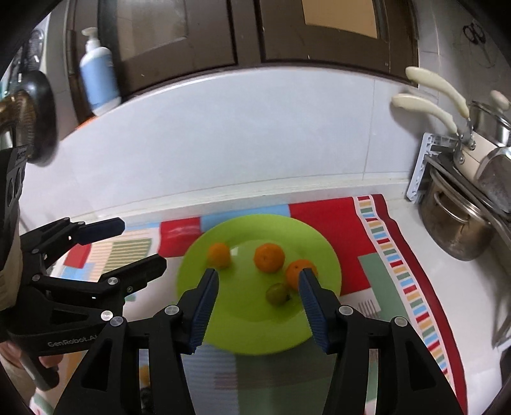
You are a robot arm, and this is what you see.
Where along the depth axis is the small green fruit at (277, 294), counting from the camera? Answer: 8.2 in
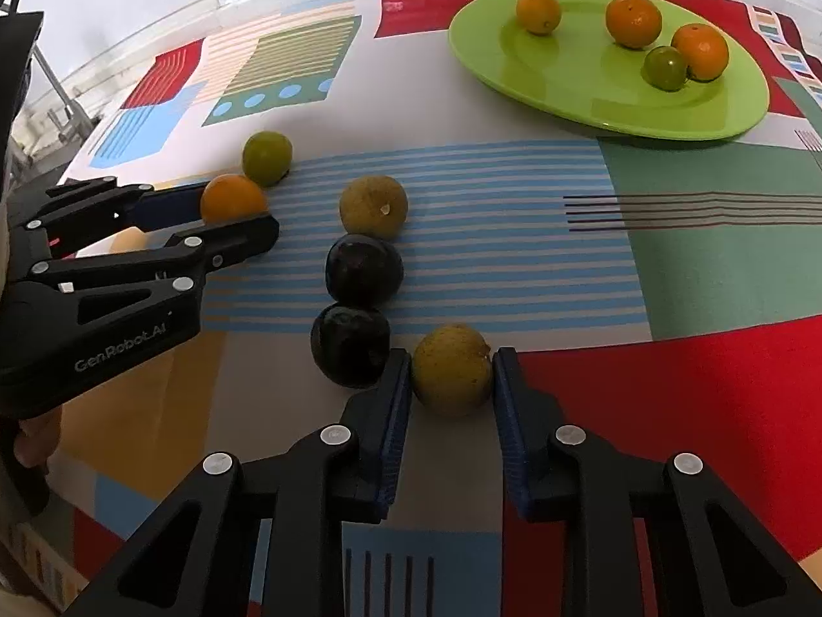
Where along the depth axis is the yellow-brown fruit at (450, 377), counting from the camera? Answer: 4.0 in
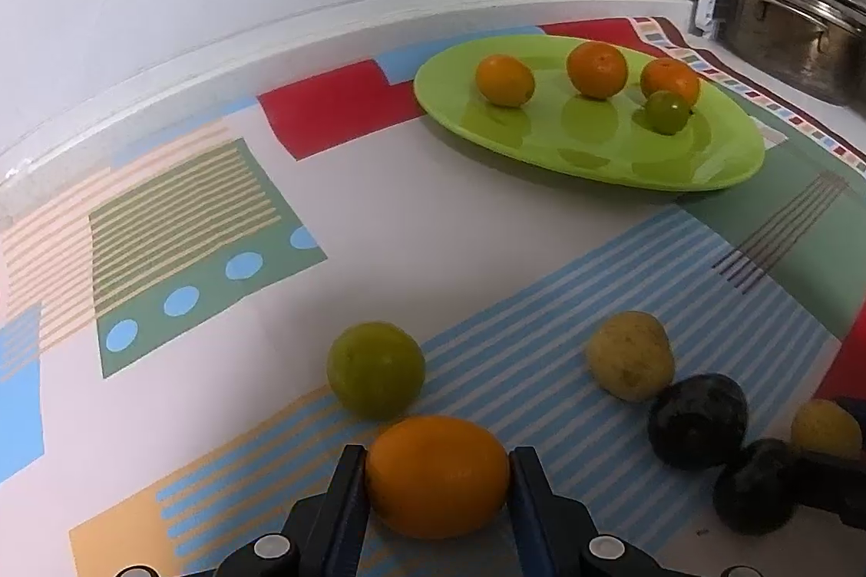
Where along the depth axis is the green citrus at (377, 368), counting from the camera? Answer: 5.0 in
